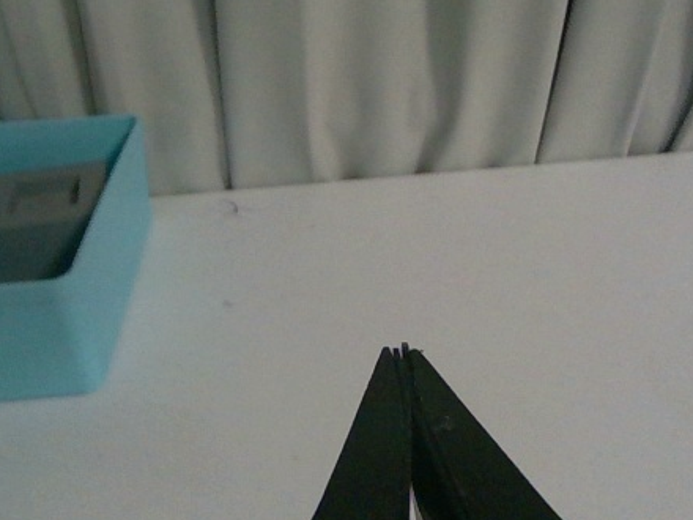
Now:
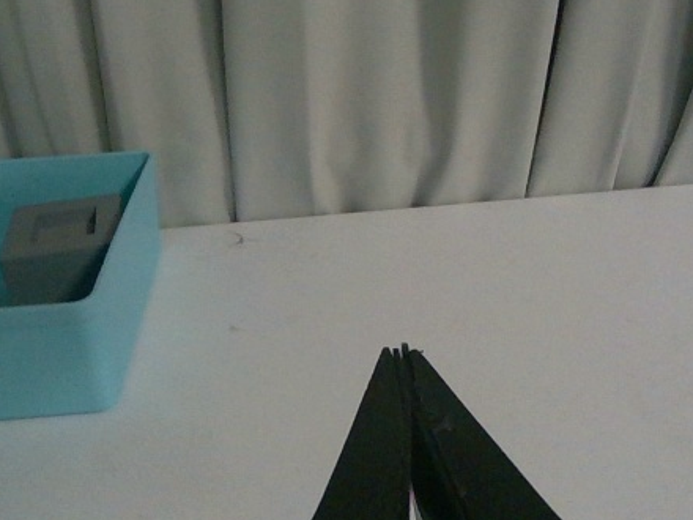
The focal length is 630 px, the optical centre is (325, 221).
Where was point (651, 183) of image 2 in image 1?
[668, 148]
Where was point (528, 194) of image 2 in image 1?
[538, 159]
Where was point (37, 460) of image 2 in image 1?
[17, 447]
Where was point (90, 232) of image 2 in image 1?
[73, 202]
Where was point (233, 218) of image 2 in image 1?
[228, 185]
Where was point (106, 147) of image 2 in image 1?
[90, 108]
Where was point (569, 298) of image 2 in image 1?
[583, 272]
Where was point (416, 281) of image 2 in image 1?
[421, 253]
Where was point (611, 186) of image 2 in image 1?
[627, 151]
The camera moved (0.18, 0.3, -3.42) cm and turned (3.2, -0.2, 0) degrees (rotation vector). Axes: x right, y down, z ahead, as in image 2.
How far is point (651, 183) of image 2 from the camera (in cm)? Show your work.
In image 1: (668, 148)
Lens distortion: small
With the camera's turn undone = (668, 148) rotated by (-3.2, 0.2, 0) degrees = (669, 183)
Shift in x = 669 - 651 = 18 px
Pixels from centre = 669 - 325 = 344 px
Depth = (focal length × move right - pixels from centre × move ahead) / shift = (630 × 0.18 - 344 × (-3.42)) / 18 = (113.4 - (-1176.48)) / 18 = 1289.88 / 18 = 71.7 cm
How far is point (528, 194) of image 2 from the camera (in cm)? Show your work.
In image 1: (538, 159)
Lens distortion: small
With the camera's turn undone = (538, 159) rotated by (-3.2, 0.2, 0) degrees = (540, 194)
Shift in x = 540 - 528 = 12 px
Pixels from centre = 540 - 325 = 215 px
Depth = (focal length × move right - pixels from centre × move ahead) / shift = (630 × 0.18 - 215 × (-3.42)) / 12 = (113.4 - (-735.3)) / 12 = 848.7 / 12 = 70.7 cm
